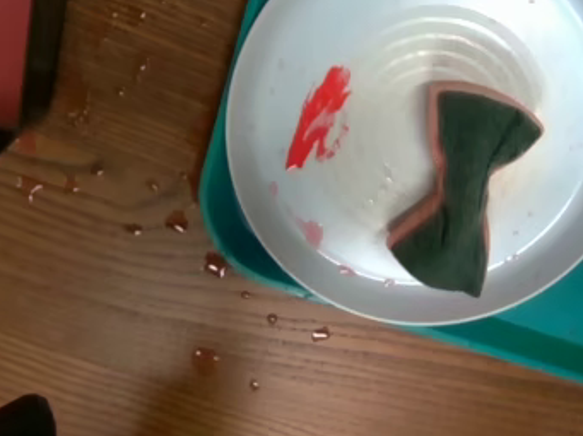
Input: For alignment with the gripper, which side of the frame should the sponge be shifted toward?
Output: Left.
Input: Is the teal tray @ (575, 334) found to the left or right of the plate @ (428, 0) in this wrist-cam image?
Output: Right.
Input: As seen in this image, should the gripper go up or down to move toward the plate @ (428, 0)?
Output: Up.
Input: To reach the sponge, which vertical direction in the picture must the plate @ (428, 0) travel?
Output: Down.
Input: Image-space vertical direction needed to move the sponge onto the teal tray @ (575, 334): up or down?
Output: Down.
